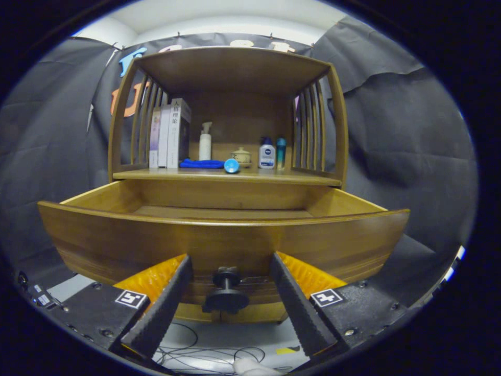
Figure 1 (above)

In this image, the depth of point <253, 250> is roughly 14.0 centimetres.
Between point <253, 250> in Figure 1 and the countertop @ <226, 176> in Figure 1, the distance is 21.6 centimetres.
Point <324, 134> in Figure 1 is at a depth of 42.8 centimetres.
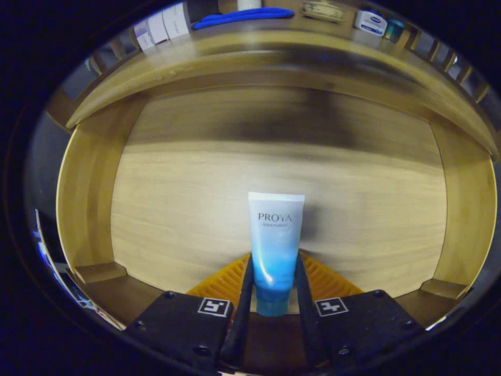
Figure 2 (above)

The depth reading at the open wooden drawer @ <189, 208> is 16.6 centimetres.
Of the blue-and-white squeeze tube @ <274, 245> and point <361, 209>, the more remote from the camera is point <361, 209>.
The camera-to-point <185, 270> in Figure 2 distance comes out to 15.2 centimetres.
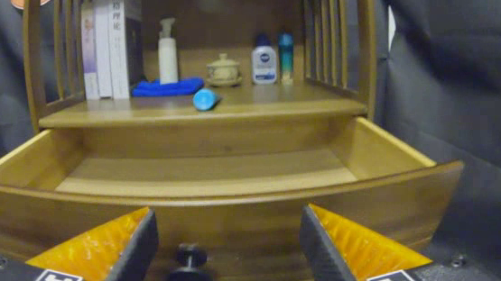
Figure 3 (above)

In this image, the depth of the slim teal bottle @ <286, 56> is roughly 71.2 centimetres.
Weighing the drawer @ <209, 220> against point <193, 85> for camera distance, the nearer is the drawer @ <209, 220>.
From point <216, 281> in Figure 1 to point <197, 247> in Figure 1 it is 4.0 centimetres.
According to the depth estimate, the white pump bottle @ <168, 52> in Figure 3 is 66.6 centimetres from the camera.
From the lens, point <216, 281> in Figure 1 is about 12.5 centimetres away.
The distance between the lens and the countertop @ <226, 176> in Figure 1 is 33.0 centimetres.
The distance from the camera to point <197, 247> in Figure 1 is 13.2 centimetres.
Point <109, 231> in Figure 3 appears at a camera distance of 11.9 centimetres.
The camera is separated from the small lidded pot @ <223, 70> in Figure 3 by 65.9 centimetres.
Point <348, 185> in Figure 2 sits 14.6 centimetres from the camera.
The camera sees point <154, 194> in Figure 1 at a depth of 41.7 centimetres.
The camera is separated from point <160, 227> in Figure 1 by 12.4 centimetres.
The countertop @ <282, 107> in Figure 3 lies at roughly 46.2 centimetres from the camera.
